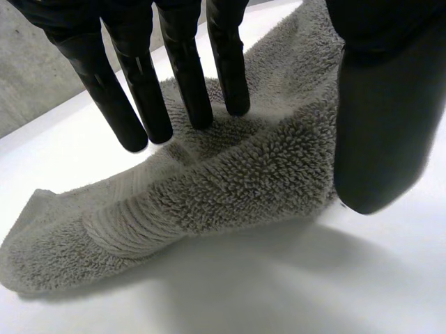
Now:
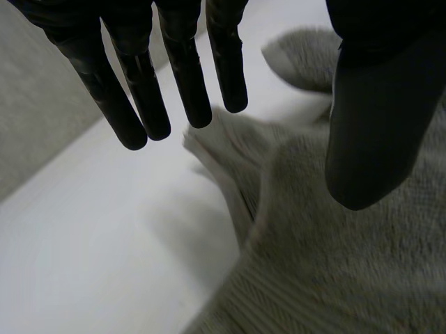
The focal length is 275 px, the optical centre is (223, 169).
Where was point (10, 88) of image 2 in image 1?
out of view
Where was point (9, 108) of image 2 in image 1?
out of view
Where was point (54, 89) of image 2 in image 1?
out of view
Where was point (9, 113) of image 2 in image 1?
out of view
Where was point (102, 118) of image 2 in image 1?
[14, 132]
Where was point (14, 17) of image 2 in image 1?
out of view
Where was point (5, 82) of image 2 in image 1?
out of view
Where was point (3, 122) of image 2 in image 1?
out of view
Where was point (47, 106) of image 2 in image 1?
out of view
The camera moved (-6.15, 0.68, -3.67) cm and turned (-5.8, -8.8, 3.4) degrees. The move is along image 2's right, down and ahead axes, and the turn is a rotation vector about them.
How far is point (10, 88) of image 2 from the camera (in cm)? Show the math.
Same point in image 1: out of view, so can't triangulate
Depth by eye ≈ 53.6 cm
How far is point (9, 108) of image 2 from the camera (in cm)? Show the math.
Same point in image 1: out of view, so can't triangulate
Depth by eye ≈ 54.3 cm
